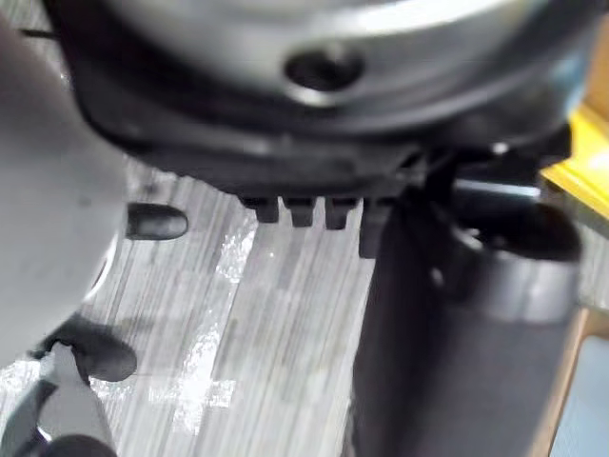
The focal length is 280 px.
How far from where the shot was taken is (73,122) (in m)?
0.120

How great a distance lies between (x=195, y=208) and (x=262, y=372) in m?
0.387

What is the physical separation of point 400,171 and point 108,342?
66.5 centimetres

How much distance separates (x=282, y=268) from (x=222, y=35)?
599 mm

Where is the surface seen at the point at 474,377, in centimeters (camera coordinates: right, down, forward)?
(2.7, 2.3, 4.9)

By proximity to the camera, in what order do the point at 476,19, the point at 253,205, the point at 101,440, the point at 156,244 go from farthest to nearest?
1. the point at 156,244
2. the point at 101,440
3. the point at 253,205
4. the point at 476,19

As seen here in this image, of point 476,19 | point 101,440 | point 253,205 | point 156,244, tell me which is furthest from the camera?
point 156,244

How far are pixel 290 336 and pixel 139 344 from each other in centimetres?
30.8

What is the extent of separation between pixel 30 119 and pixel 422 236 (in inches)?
5.55

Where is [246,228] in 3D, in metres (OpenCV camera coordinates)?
(-0.152, -0.031, 0.603)

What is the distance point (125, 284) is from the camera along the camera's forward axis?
557mm

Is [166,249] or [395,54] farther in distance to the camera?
[166,249]

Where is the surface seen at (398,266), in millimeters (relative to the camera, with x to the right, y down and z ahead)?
(17, 5, 59)

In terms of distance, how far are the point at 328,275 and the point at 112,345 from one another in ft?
1.481

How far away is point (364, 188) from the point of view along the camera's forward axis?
0.067 m

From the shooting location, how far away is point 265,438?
0.652m

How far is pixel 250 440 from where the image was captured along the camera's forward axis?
0.643 m

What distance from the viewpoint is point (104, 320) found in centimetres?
55.1

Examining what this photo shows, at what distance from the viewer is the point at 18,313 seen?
0.109 m

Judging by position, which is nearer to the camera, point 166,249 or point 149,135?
point 149,135

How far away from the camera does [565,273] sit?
42 mm

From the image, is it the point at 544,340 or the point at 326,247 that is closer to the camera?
the point at 544,340

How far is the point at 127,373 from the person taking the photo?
21.99 inches
